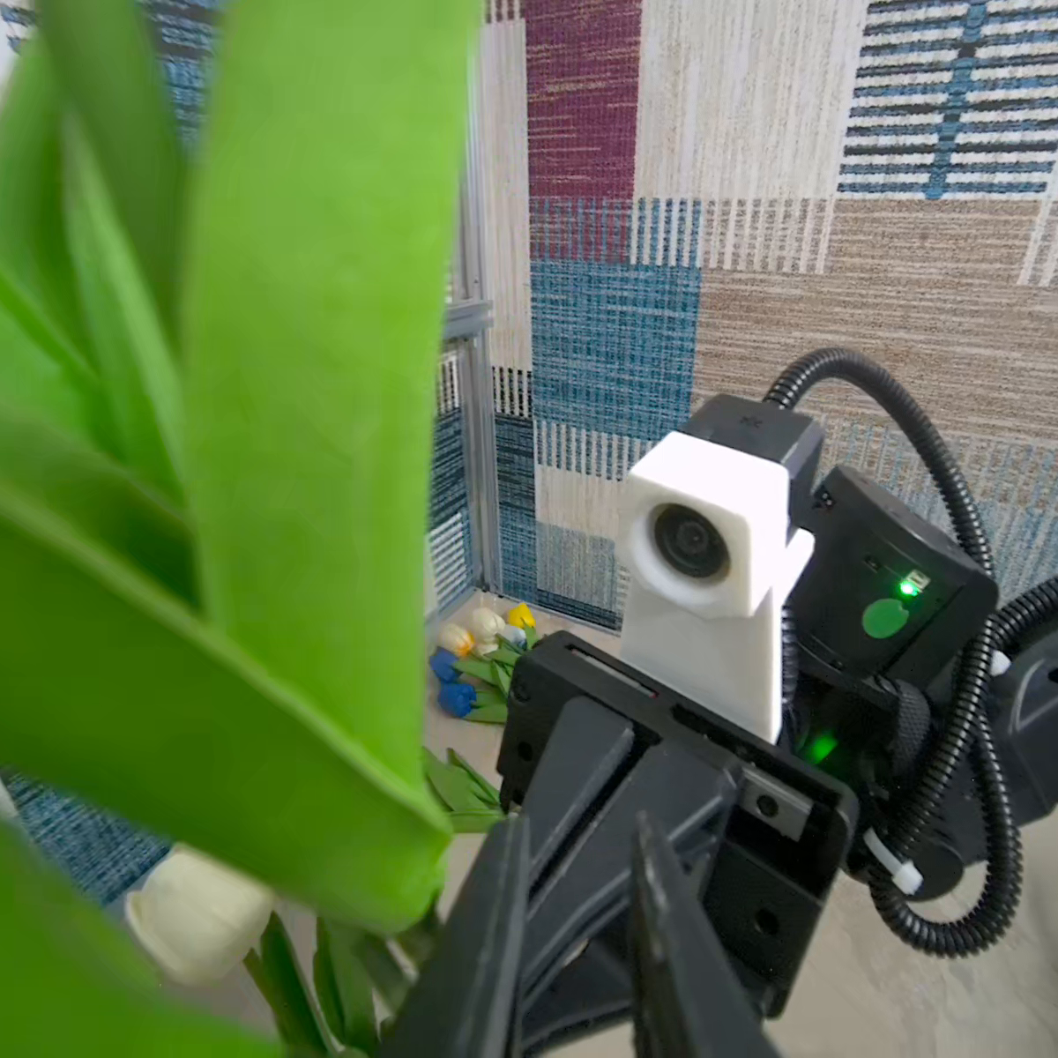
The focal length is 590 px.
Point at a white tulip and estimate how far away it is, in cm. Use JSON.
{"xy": [197, 912], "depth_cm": 19.8}
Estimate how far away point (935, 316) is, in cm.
55.1
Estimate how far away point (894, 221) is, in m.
0.538
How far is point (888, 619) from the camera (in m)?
0.208
